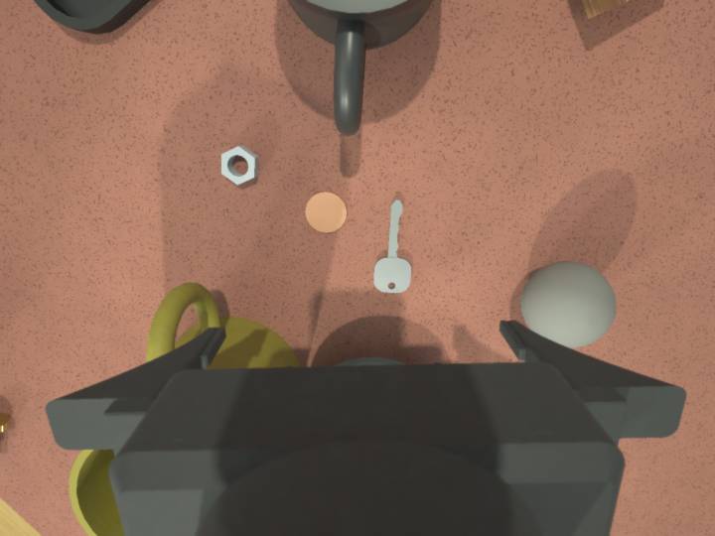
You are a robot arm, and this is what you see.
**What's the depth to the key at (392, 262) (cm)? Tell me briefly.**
About 23.2 centimeters.

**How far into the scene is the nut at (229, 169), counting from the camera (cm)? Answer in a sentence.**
The depth is 21.5 centimeters.

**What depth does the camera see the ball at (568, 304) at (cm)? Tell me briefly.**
Roughly 19.9 centimeters from the viewpoint.

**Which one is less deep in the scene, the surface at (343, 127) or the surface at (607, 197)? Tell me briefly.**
Closer: the surface at (343, 127)

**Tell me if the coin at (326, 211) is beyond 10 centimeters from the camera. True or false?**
True.

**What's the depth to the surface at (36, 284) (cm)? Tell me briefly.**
Estimated at 24.4 centimeters.

